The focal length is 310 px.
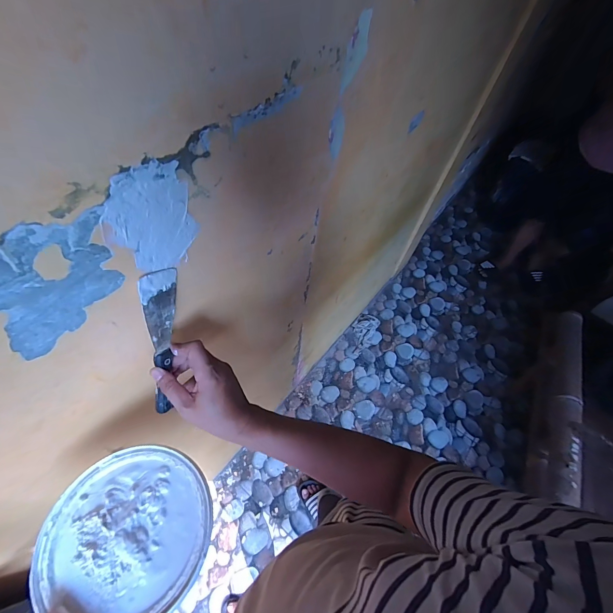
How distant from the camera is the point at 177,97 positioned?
0.819 ft

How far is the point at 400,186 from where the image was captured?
3.057 ft

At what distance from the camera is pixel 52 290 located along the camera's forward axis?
27.0 centimetres

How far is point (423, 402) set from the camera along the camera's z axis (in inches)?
60.77

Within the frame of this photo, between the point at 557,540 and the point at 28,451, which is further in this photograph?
the point at 28,451

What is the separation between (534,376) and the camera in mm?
1300

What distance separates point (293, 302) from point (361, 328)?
1034 millimetres

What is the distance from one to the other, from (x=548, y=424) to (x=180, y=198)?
141.9 cm

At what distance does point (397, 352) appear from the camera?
1.696 m

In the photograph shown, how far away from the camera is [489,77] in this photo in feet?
3.462

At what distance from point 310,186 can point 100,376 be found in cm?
39.7

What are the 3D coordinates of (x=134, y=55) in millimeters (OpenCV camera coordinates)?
(-117, -170, 211)

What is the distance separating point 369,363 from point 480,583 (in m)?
1.443

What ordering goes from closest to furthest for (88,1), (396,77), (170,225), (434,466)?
(88,1) < (170,225) < (434,466) < (396,77)

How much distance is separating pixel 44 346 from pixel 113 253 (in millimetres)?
112

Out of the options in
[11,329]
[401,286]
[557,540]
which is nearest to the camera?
[557,540]

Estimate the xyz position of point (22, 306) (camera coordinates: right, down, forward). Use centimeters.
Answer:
(-23.6, 0.0, 25.8)

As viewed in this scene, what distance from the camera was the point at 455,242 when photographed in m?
2.269

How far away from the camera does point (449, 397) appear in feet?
5.155

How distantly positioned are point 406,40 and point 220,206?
0.415 metres

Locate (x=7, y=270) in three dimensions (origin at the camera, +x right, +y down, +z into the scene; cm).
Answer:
(-22.4, -2.7, 23.3)

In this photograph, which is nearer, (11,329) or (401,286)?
(11,329)

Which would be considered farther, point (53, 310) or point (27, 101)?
point (53, 310)
